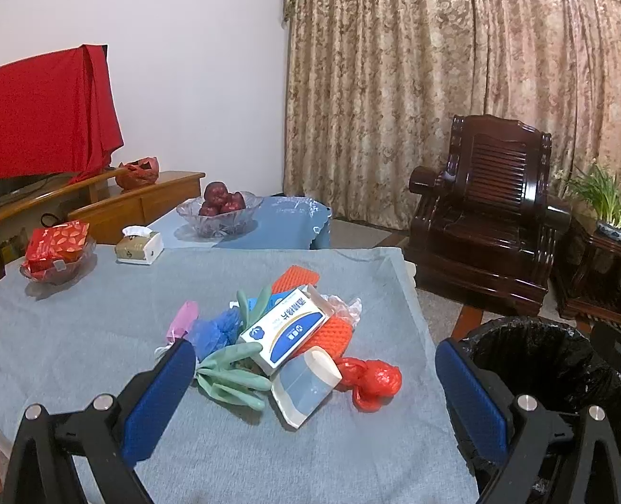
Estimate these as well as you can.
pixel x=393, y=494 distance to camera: 0.20 m
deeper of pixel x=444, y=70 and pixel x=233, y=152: pixel x=233, y=152
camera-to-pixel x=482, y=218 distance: 1.57 m
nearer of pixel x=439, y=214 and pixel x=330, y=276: pixel x=330, y=276
